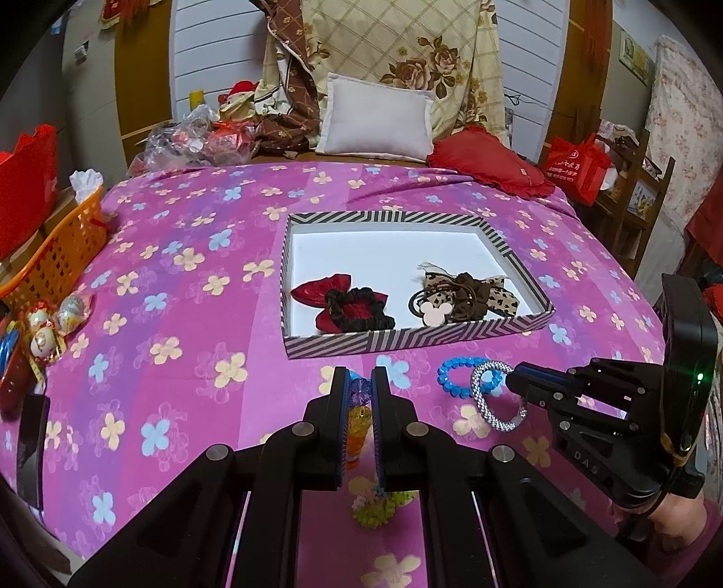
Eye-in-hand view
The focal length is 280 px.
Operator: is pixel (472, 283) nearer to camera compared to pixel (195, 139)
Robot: Yes
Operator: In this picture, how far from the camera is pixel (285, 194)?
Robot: 0.513 m.
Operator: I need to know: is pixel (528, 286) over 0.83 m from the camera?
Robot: No
